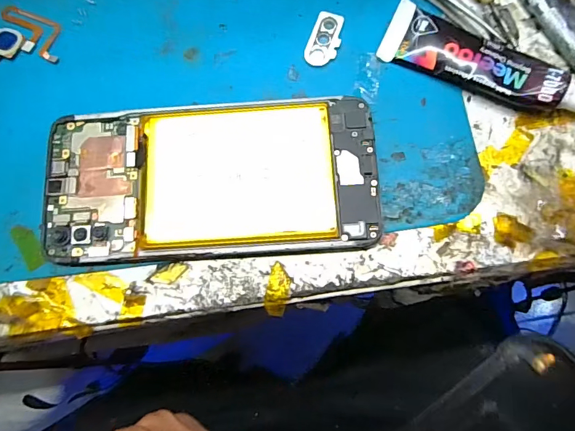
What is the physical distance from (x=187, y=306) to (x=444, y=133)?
0.147 meters

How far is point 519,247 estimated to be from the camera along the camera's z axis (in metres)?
0.184

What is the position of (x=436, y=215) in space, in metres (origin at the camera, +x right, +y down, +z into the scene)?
(0.068, 0.000, 0.186)

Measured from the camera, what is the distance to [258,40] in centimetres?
21.1

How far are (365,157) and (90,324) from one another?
0.480ft

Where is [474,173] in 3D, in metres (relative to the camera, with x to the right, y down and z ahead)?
(0.088, -0.020, 0.190)

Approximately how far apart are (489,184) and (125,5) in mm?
209

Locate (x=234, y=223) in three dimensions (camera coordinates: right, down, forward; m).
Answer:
(-0.024, 0.004, 0.180)

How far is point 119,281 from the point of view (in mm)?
187

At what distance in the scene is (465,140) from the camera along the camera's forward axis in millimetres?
195

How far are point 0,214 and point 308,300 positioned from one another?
0.153 m

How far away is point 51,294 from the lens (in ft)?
0.613

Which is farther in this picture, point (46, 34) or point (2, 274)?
point (46, 34)

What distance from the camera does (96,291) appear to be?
7.32 inches

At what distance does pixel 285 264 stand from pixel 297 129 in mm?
63

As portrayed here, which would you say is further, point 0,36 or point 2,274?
point 0,36

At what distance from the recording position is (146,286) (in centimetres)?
18.6

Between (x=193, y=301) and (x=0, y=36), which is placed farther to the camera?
(x=0, y=36)

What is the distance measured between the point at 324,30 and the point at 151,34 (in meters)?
0.091

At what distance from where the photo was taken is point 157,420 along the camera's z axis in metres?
0.161

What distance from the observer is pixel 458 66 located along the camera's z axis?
7.56 inches
